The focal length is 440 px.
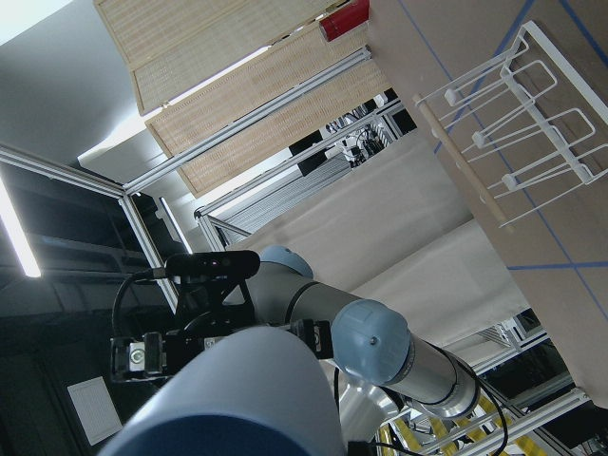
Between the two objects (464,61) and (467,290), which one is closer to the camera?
(464,61)

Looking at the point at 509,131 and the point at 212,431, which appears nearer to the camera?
the point at 212,431

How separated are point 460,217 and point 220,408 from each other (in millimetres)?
1819

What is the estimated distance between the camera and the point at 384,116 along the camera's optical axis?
1.918 meters

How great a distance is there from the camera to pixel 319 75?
1.351m

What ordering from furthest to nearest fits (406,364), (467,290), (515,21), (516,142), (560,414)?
(467,290)
(560,414)
(516,142)
(515,21)
(406,364)

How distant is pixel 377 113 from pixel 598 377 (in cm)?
127.8

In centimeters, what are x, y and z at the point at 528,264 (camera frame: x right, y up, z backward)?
(55.2, -9.4, -107.7)

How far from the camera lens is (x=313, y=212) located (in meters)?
1.837

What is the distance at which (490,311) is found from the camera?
1.735 metres

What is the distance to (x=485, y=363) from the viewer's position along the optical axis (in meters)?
1.799

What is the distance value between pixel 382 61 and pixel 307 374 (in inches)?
52.13

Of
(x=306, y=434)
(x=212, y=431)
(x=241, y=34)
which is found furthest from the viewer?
(x=241, y=34)

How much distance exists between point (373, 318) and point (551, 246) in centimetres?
65.1

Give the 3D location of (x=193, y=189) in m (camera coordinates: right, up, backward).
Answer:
(-0.466, 0.155, -1.841)

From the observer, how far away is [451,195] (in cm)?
180.6

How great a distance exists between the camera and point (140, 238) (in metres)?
1.441

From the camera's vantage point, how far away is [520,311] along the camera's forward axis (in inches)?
68.31

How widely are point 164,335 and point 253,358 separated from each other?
0.200m

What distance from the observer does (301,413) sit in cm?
11.9

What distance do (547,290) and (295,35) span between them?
1.344 m

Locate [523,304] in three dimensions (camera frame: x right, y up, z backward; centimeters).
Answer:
(86.9, -30.9, -173.2)
